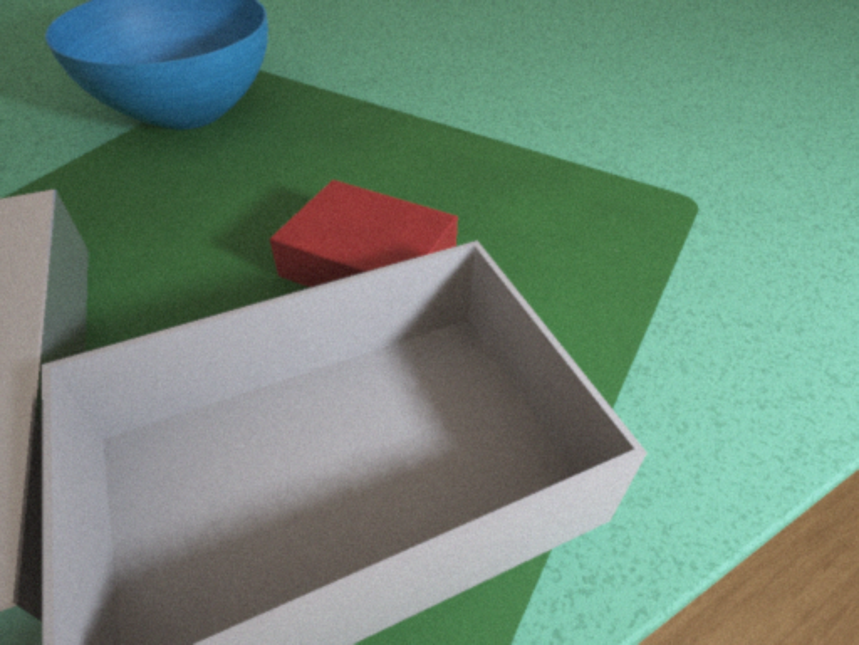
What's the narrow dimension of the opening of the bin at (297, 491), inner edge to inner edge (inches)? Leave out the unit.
4.5

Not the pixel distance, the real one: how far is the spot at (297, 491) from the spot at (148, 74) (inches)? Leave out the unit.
10.9

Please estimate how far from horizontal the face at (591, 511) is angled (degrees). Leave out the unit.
90

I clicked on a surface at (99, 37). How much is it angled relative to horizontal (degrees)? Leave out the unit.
68

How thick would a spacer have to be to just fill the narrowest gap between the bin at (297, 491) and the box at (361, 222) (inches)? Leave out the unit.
0.4

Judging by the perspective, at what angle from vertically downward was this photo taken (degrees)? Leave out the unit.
43

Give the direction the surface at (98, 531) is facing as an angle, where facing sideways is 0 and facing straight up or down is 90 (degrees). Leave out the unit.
0

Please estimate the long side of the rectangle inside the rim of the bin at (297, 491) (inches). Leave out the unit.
6.8

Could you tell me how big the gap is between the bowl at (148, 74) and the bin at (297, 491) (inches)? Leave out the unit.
8.2

